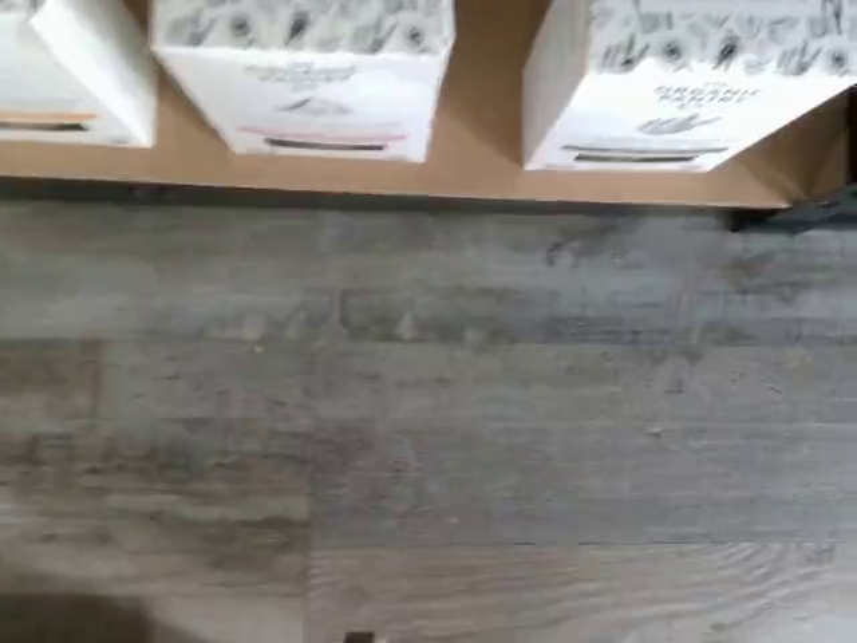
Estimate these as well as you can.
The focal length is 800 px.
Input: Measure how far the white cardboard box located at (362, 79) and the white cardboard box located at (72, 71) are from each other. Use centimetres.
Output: 13.8 centimeters
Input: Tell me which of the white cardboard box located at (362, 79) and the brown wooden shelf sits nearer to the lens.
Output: the white cardboard box
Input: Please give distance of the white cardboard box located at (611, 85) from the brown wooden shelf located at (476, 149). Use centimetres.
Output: 17.5 centimeters
